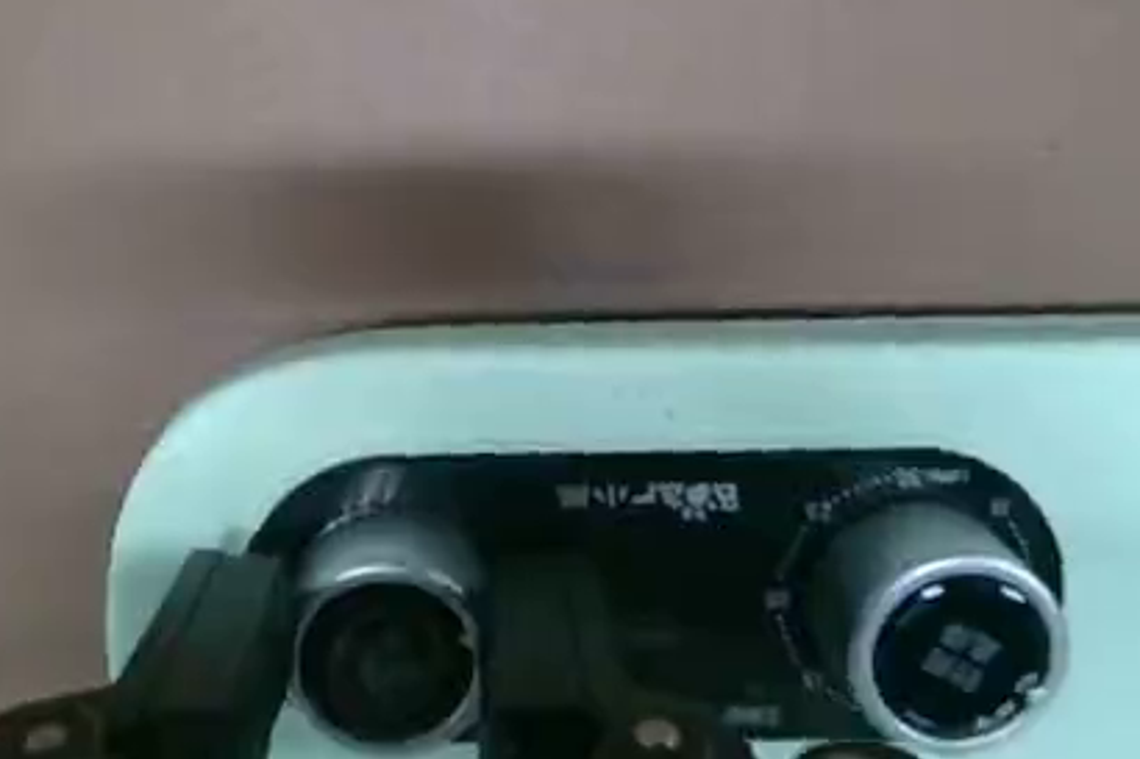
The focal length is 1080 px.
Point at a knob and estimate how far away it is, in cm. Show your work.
Position in the image: (935, 626)
Edge pixels: (854, 698), (1014, 551)
Size in the image = √((1014 - 854)² + (698 - 551)²) = 217 px
Real size ≈ 3.2 cm
Depth = focal length × real size / size in the image = 1080 × 3.2 / 217 = 15.9 cm
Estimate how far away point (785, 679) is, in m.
0.178
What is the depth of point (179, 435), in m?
0.176
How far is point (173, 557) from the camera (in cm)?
17.8
